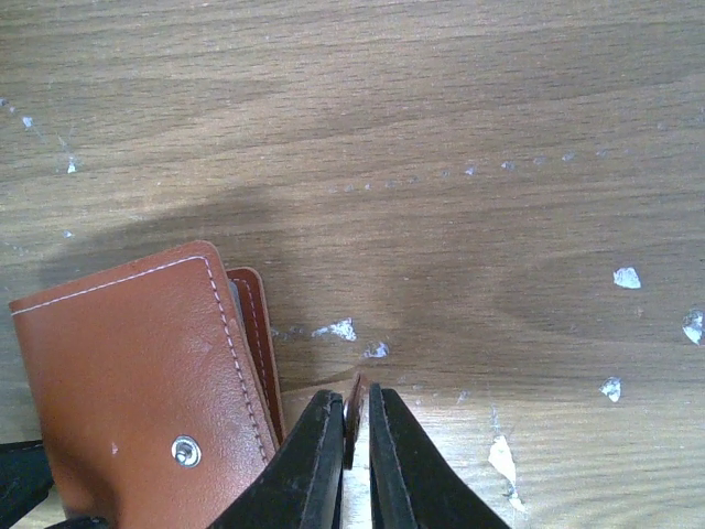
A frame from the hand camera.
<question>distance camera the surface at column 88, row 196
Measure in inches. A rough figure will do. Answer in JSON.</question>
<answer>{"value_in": 5}</answer>
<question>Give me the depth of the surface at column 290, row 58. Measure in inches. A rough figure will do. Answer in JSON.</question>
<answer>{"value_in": 5}</answer>
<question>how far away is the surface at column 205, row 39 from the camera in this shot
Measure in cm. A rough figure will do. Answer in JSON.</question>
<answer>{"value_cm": 13}</answer>
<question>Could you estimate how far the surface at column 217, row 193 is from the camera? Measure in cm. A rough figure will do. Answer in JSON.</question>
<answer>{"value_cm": 13}</answer>
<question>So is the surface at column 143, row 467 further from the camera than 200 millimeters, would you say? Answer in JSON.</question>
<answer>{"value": false}</answer>
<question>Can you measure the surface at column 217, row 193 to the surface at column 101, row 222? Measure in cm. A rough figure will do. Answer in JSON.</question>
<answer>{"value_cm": 4}</answer>
